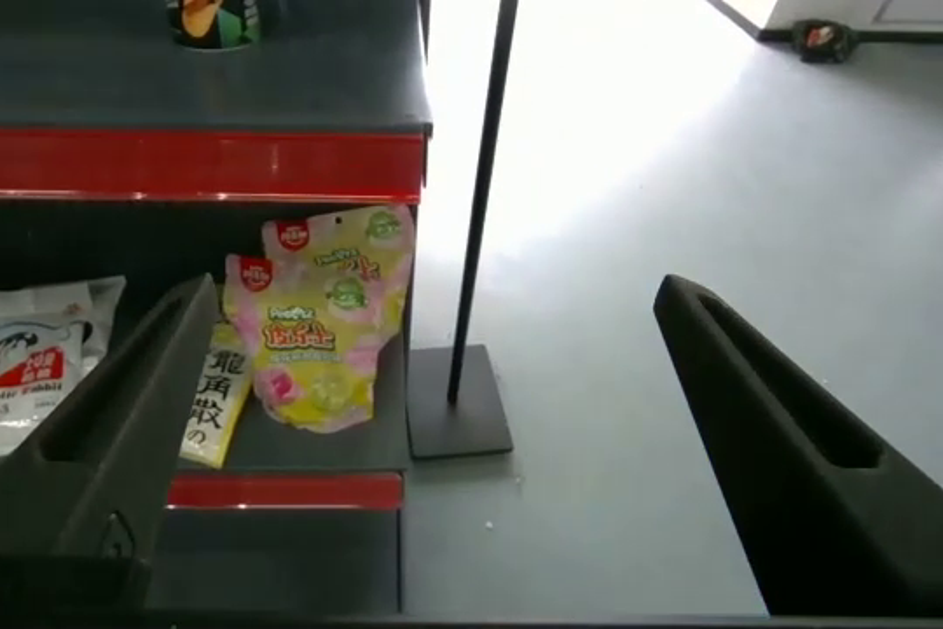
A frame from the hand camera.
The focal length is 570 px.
(1) Seen from the camera, does the red shelf lip have to move closer or farther to get over to the pale snack bag at (304,311)?
Options: closer | farther
Solution: farther
(2) Does the pale snack bag at (304,311) measure wider than 10 inches?
Options: Yes | No
Solution: No
(3) Work out the camera-relative left/right, up/down and forward/back move that takes the pale snack bag at (304,311) to the spot where the grey shelf board at (67,63) is.
Options: left 5.4 inches; down 6.8 inches; back 8.0 inches | left 5.4 inches; up 6.8 inches; back 8.0 inches | right 5.4 inches; up 6.8 inches; back 8.0 inches | right 5.4 inches; down 6.8 inches; back 8.0 inches
Solution: left 5.4 inches; up 6.8 inches; back 8.0 inches
(4) From the pale snack bag at (304,311), is the red shelf lip down or up in the frame?
Options: up | down
Solution: up
(5) In the picture, would the pale snack bag at (304,311) be moved right or left to get to the red shelf lip?
Options: right | left
Solution: left
